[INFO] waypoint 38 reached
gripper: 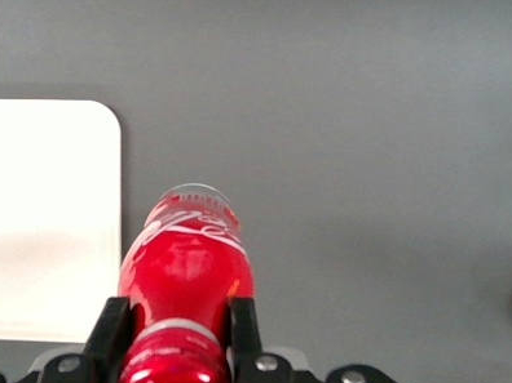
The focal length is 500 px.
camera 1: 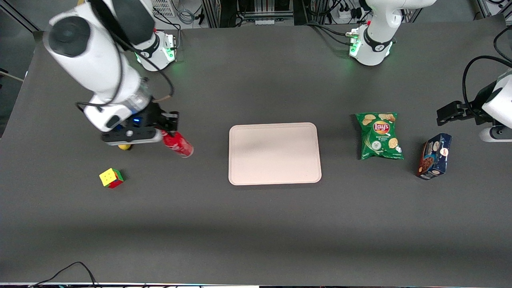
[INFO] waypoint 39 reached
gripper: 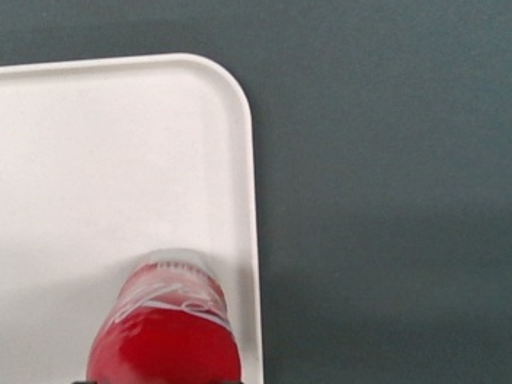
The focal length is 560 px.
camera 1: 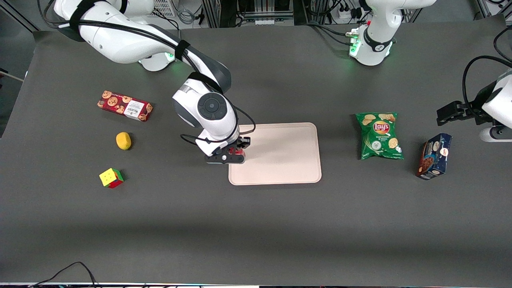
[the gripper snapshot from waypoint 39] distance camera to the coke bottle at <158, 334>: 17 centimetres
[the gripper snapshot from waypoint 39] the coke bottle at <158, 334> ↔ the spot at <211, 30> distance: 17 centimetres
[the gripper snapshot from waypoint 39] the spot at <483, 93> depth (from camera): 30 centimetres
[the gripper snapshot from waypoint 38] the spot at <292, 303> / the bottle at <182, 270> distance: 42 centimetres
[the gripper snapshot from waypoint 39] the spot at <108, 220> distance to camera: 29 centimetres
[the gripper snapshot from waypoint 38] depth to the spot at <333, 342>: 57 centimetres
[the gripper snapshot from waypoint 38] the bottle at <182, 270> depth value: 16 centimetres
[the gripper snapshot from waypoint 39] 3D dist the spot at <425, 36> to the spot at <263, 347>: 18 centimetres
